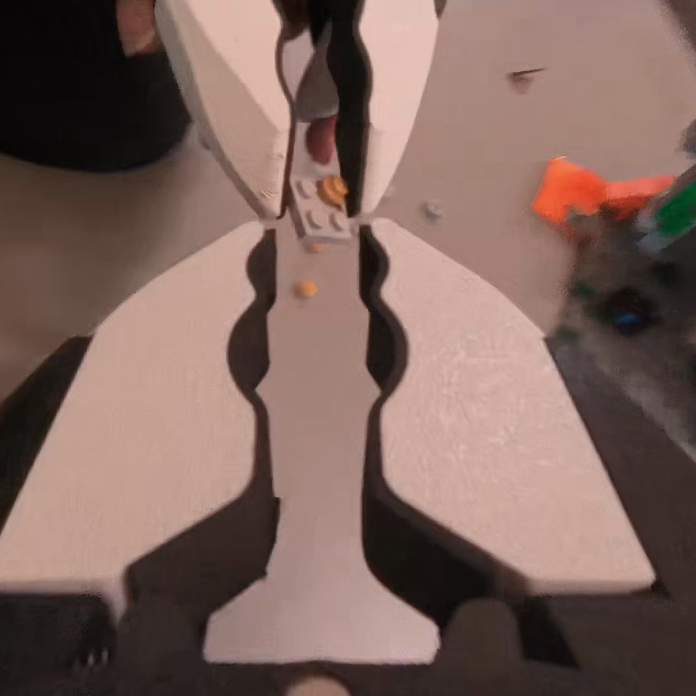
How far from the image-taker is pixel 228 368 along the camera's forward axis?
0.293 feet

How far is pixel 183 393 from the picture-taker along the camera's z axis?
8.5 centimetres

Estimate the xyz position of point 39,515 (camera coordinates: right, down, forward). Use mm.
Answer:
(-34, 17, 70)

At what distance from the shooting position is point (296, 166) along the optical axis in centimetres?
28.4

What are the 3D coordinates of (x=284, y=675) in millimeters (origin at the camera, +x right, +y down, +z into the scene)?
(-6, 26, 56)

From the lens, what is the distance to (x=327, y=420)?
0.779 feet

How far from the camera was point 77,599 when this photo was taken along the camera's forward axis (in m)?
0.06

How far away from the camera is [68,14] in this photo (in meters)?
0.25

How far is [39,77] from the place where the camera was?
0.749ft

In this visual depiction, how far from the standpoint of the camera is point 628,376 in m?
0.29

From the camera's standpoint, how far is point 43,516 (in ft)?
0.23
